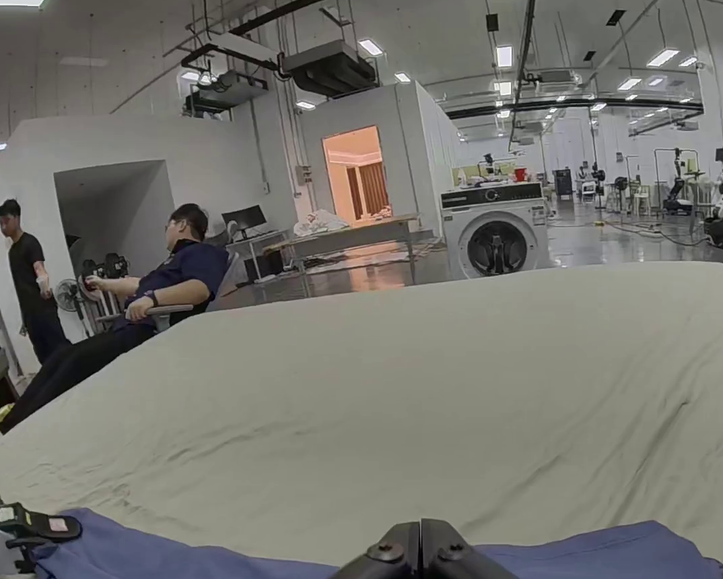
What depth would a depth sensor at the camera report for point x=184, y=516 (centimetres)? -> 36.3
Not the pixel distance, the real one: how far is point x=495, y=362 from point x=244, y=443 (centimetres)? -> 39.5
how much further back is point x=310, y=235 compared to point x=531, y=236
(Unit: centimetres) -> 47.0
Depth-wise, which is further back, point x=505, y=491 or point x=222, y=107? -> point x=222, y=107
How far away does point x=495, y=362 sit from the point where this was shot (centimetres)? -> 55.7
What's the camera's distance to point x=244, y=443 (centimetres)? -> 49.6
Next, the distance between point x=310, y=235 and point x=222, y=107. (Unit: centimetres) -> 562.1
